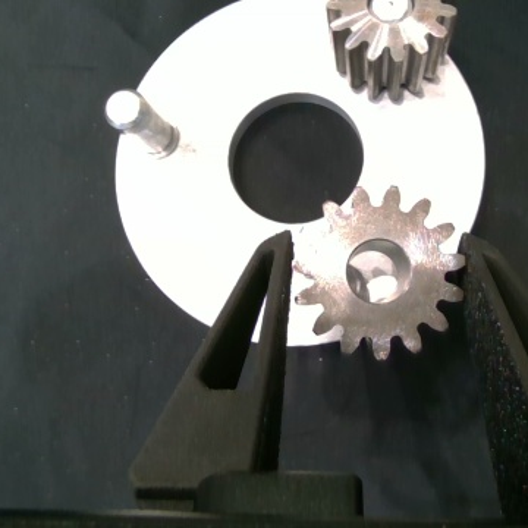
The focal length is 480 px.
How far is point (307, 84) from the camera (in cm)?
18.2
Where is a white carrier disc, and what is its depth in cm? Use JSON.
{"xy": [172, 220], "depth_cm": 17.7}
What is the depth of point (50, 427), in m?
0.174
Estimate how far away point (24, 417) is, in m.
0.175
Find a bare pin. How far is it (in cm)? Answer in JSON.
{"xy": [141, 121], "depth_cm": 15.8}
